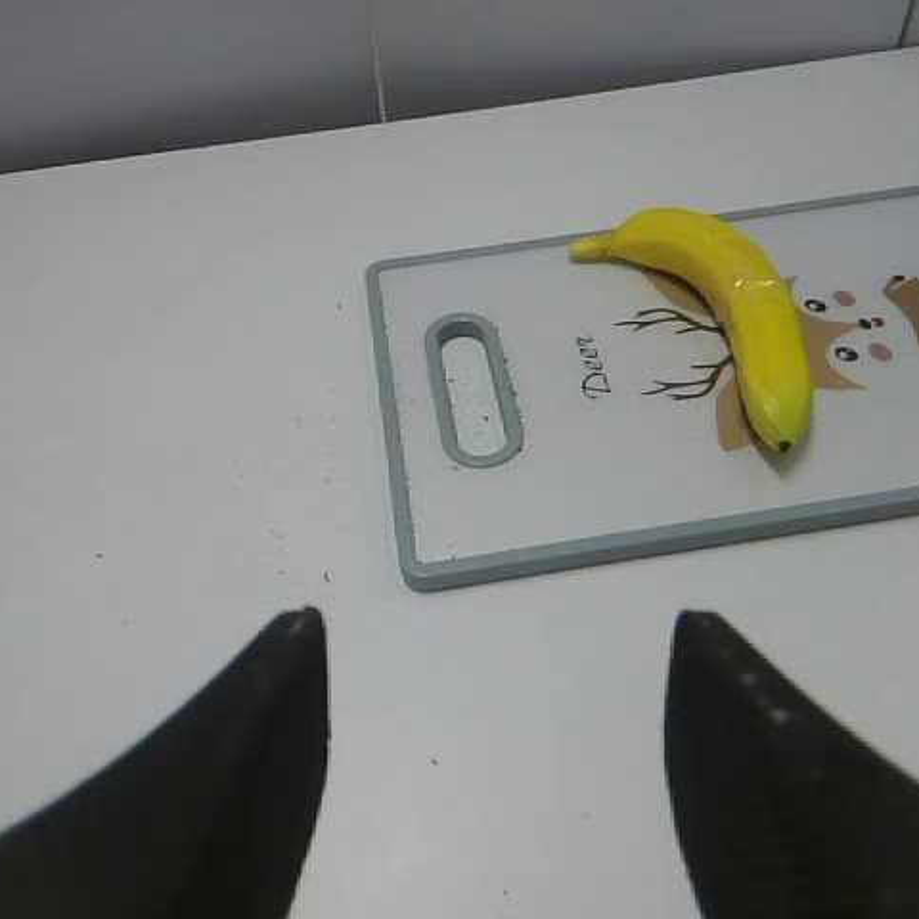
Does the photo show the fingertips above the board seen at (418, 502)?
no

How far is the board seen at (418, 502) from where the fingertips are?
32.9 cm

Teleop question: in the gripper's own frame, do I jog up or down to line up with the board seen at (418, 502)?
down

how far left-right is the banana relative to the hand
right 12.5 cm

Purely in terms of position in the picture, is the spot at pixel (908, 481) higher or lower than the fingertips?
higher

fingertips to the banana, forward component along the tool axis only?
38.5 cm

